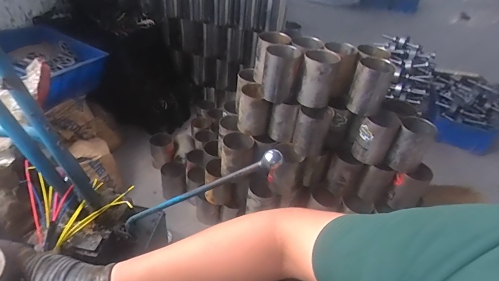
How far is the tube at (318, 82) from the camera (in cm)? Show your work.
Edge pixels: (324, 49), (310, 108)
Physical span ≈ 16.2 cm
Span in the image = √((324 - 310)² + (108 - 49)²) = 61 px
Focal length ≈ 310 px
Depth = focal length · physical span / span in the image = 310 · 16.2 / 61 = 82.3 cm
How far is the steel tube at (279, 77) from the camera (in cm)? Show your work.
Edge pixels: (286, 44), (275, 103)
Physical span ≈ 16.4 cm
Span in the image = √((286 - 275)² + (103 - 44)²) = 60 px
Depth = focal length · physical span / span in the image = 310 · 16.4 / 60 = 84.7 cm
